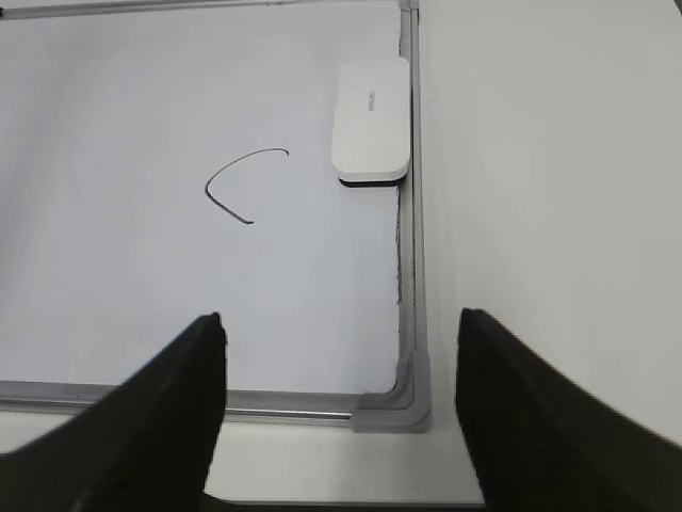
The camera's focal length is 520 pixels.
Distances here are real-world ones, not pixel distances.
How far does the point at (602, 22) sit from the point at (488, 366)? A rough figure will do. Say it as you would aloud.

Fifty-three centimetres.

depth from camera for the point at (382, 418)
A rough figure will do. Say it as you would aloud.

Thirty-one centimetres.

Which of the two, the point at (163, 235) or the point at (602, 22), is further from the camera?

The point at (602, 22).

